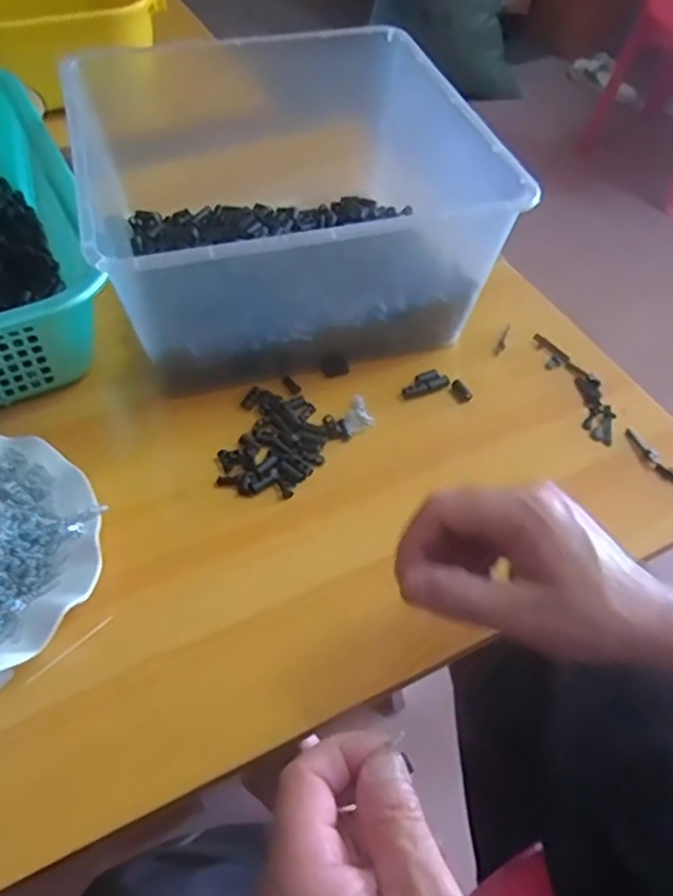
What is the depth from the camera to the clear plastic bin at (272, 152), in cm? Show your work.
Edge pixels: (76, 198), (541, 198)
Real size across the view ≈ 38.8 cm
Apparent size = 541 - 76 = 465 px
Focal length ≈ 710 px
Distance = focal length · real size / apparent size = 710 · 38.8 / 465 = 59.2 cm
